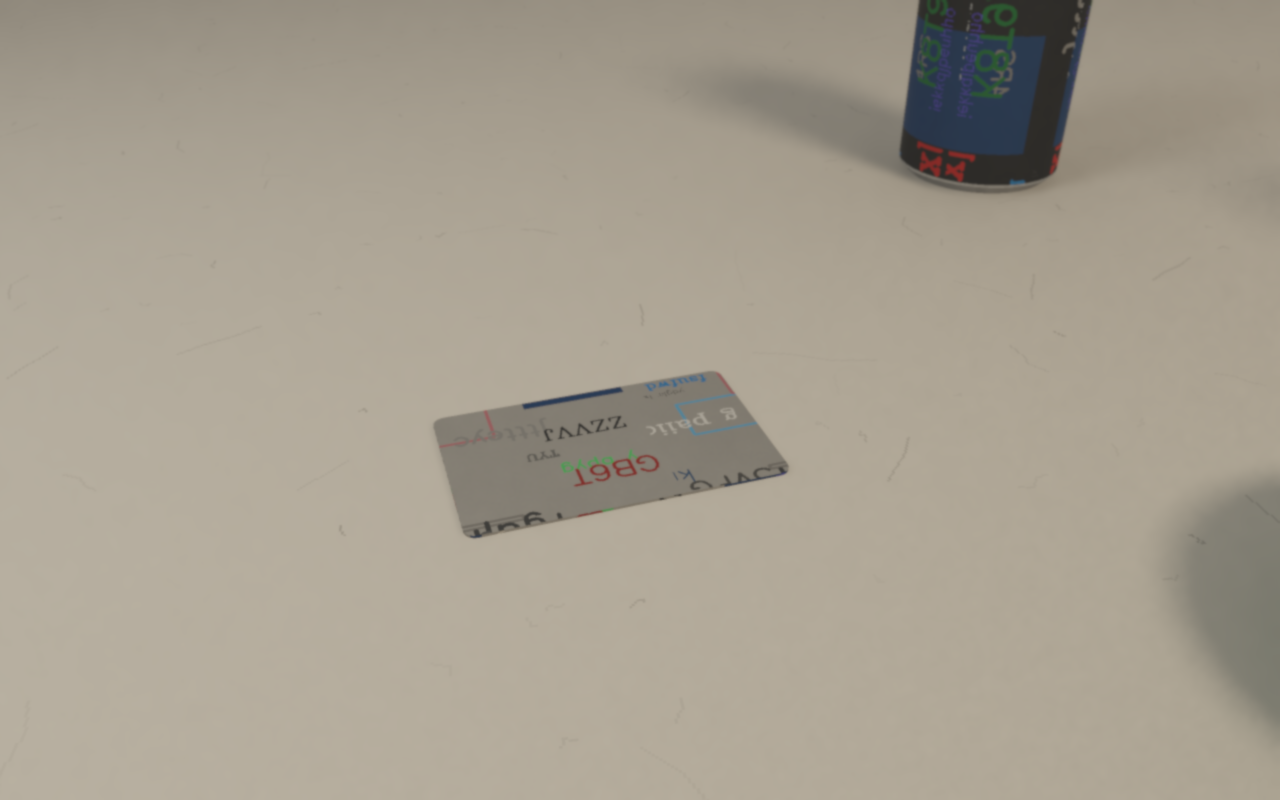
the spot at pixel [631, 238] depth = 403 mm
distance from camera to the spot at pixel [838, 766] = 200 mm
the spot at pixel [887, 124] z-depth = 514 mm
